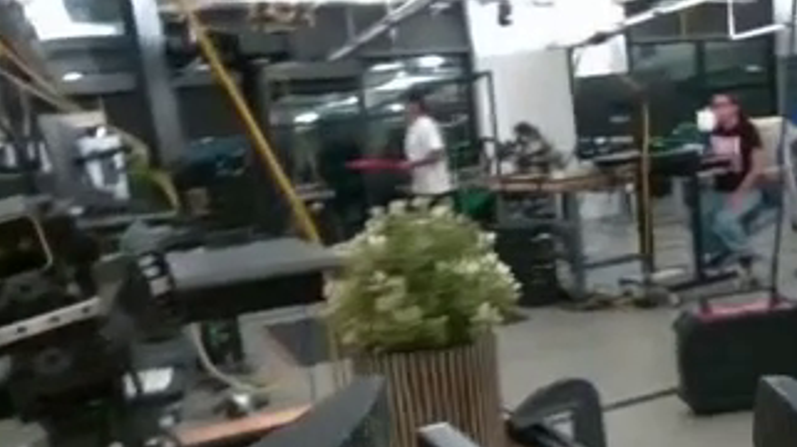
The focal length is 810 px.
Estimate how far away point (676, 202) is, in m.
5.46
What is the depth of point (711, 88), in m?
5.50
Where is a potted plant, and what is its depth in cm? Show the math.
Location: (423, 289)
Edges: (356, 366), (515, 301)
Size in the image = sqrt((515 - 356)**2 + (366 - 301)**2) = 172 px
Real size ~ 14.5 cm
Distance from the camera = focal length * real size / size in the image = 810 * 14.5 / 172 = 68.3 cm
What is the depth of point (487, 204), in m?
5.34
